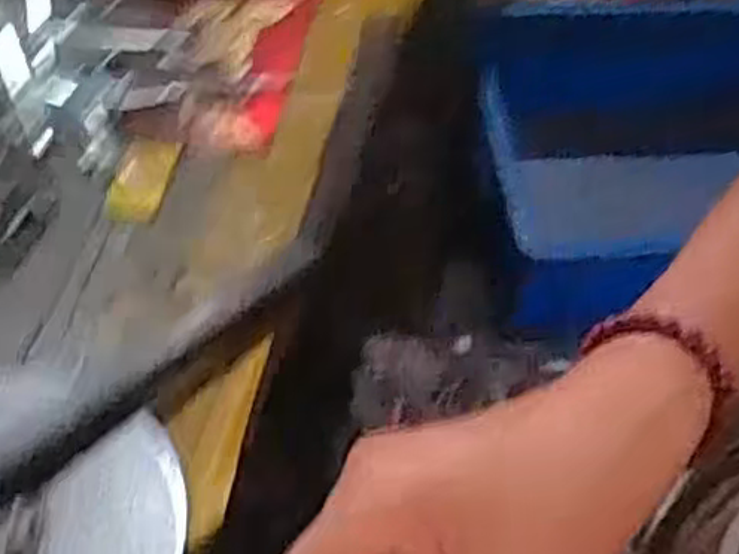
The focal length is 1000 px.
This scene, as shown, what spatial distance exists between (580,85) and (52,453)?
2.781 feet

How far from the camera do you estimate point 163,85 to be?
1.617 feet

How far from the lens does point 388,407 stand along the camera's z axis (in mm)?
549

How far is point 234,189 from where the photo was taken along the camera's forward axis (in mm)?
452

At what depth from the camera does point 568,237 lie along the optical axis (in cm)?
115.5

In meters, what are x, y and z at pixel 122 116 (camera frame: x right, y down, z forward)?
(-0.120, -0.078, 0.478)

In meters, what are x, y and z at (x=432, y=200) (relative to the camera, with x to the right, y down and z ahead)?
(0.061, -0.076, 0.979)

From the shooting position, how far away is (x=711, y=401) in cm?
32.8

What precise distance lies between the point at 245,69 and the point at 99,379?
0.204m

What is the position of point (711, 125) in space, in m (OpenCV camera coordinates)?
(0.379, -0.169, 1.128)

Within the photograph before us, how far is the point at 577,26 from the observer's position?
3.472ft

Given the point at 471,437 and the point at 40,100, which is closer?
the point at 471,437

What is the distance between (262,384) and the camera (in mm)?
392

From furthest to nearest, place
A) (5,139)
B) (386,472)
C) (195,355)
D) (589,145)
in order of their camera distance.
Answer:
(589,145)
(5,139)
(195,355)
(386,472)

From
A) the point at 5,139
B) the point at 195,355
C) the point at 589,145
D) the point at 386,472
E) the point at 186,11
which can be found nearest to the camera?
the point at 386,472

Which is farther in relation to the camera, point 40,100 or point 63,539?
point 40,100

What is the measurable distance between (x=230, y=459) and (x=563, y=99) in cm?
80.1

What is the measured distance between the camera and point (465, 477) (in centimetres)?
30.5

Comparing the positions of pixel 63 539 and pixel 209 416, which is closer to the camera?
pixel 63 539

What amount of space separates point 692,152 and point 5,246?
0.890 metres

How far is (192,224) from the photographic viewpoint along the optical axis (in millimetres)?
439

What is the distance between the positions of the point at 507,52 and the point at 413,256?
9.61 inches

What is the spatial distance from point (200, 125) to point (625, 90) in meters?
0.723
